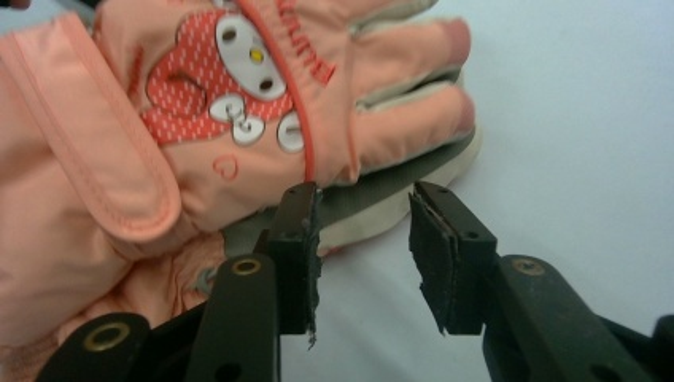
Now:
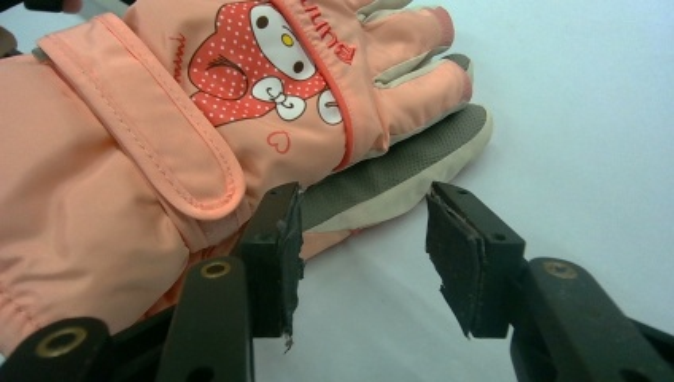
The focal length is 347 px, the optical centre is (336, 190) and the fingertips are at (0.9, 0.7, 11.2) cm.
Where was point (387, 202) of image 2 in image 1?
[371, 218]
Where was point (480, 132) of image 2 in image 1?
[469, 147]
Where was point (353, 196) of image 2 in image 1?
[330, 216]
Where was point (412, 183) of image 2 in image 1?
[395, 200]
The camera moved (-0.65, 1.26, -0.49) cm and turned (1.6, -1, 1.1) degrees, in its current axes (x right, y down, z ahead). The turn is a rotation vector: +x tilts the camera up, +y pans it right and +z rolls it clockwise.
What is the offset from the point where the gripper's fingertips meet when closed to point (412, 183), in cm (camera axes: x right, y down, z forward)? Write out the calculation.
Same point in image 1: (395, 200)
Lens distortion: small
With the camera's turn undone = (395, 200) rotated by (-1.6, 1, -1.1) degrees = (402, 209)
Shift in y = 209 - 183 = 26 px
Pixels from centre = 209 - 190 = 19 px
Depth = (focal length * move down - pixels from centre * move ahead) / shift = (347 * 1.26 - 19 * (-0.49)) / 26 = (437.22 - (-9.31)) / 26 = 446.53 / 26 = 17.2 cm
Right of the camera = (x - centre x) * depth / focal length = (412 - 336) * 17.2 / 347 = 3.8 cm
Down from the camera = (y - centre y) * depth / focal length = (183 - 190) * 17.2 / 347 = -0.3 cm
Offset = (right, down, depth) - fingertips = (3.8, -0.3, 17.2) - (0.9, 0.7, 11.2) = (2.9, -1.0, 6.0) cm
If I closed now, would that point be between the fingertips? no
